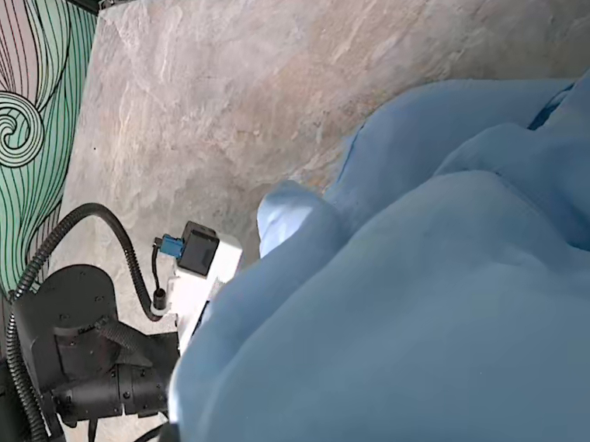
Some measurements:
Q: Does the point at (10, 95) appear closer to the camera than the point at (244, 95) in this picture?
A: No.
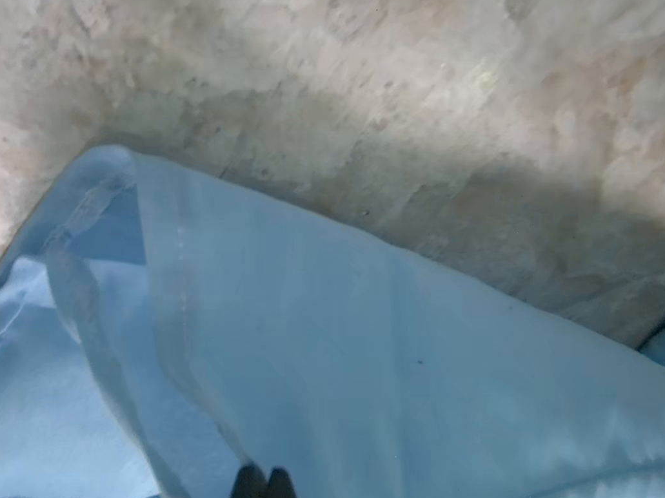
Q: Does the point at (546, 248) appear closer to the camera than the point at (386, 98) in this picture?
A: No.
